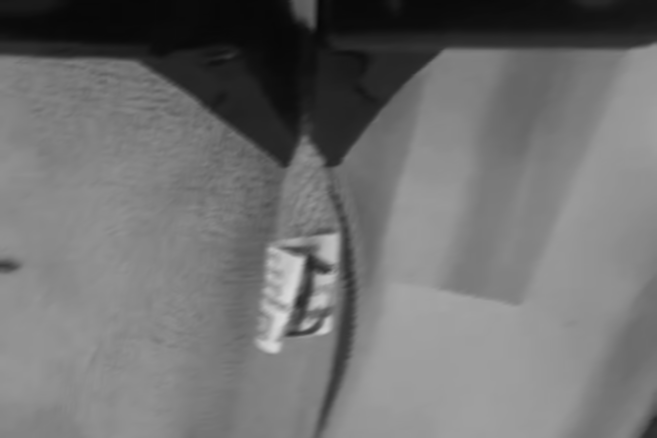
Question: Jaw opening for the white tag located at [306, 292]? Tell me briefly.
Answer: The true width of the white tag located at [306, 292] is 17 millimetres.

